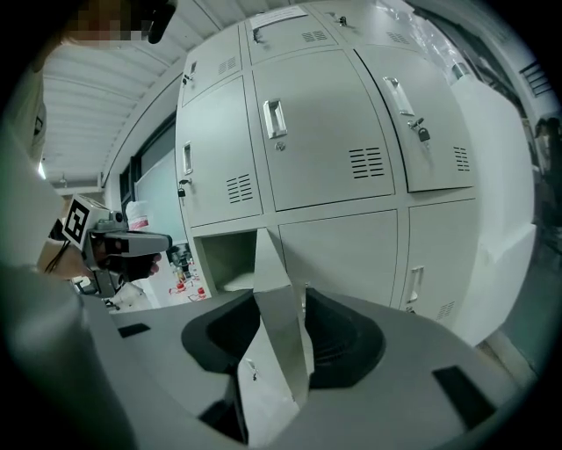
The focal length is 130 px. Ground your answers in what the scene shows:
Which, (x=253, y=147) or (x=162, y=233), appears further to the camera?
(x=162, y=233)

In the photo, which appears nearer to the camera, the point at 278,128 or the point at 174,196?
the point at 278,128

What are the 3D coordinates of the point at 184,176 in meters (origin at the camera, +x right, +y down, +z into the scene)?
(-0.304, -0.154, 0.353)

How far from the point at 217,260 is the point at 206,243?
0.08 m

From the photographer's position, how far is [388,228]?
0.23 meters

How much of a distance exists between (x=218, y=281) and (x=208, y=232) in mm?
221

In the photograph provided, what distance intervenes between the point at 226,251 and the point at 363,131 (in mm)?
594

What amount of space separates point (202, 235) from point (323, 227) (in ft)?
1.13

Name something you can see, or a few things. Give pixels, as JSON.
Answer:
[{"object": "door panel", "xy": [280, 316]}]

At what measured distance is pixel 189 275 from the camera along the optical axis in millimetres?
1376

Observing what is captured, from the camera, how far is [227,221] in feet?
1.09

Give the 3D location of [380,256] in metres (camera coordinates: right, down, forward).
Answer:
(0.219, 0.069, 0.249)

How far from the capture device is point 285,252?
0.31 metres

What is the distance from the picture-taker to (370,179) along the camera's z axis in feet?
0.76

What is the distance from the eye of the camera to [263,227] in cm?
31.0

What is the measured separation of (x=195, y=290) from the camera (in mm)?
875

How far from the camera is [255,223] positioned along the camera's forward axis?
0.31 meters

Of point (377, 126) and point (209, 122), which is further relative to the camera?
point (209, 122)
